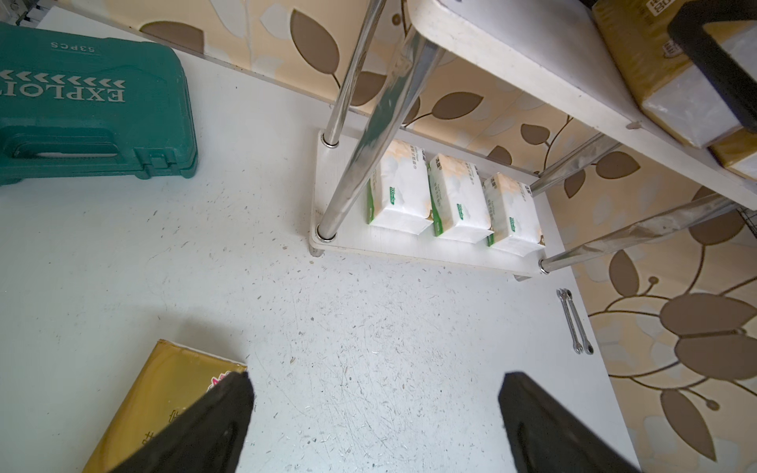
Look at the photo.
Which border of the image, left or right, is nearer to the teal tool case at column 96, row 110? left
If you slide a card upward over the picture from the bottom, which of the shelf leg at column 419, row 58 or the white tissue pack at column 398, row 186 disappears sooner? the white tissue pack
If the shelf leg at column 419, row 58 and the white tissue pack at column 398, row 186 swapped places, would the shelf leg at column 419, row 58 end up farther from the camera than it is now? yes
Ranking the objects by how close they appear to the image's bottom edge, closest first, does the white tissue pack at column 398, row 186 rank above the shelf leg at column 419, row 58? yes
